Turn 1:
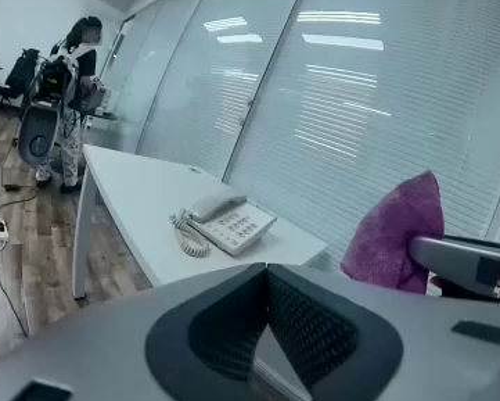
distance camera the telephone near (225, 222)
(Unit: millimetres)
515
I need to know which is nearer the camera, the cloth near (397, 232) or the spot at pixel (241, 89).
cloth near (397, 232)
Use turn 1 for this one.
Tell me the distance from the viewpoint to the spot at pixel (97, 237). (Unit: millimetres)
1363
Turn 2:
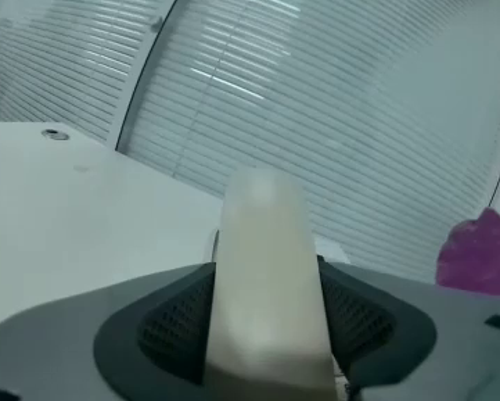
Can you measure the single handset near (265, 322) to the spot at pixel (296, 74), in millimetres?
473
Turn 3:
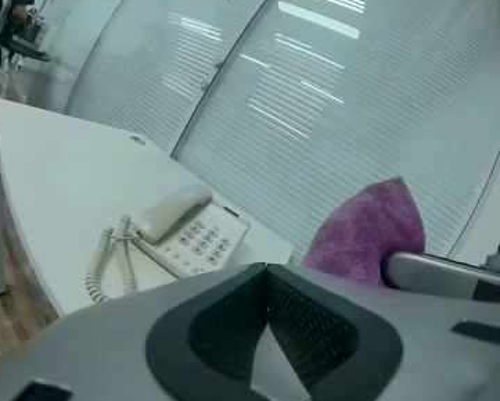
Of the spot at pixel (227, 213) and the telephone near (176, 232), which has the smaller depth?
telephone near (176, 232)
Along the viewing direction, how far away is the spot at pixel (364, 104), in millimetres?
595
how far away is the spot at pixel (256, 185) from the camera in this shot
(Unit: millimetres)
752
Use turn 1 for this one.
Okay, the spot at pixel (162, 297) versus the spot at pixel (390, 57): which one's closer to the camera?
spot at pixel (162, 297)
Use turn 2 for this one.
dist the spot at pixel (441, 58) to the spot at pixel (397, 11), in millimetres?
179
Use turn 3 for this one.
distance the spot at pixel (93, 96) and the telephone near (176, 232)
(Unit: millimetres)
1262
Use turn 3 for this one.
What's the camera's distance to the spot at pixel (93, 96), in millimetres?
1031
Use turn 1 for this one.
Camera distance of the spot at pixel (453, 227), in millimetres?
512
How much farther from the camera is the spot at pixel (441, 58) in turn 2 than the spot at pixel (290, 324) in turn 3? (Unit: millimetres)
257
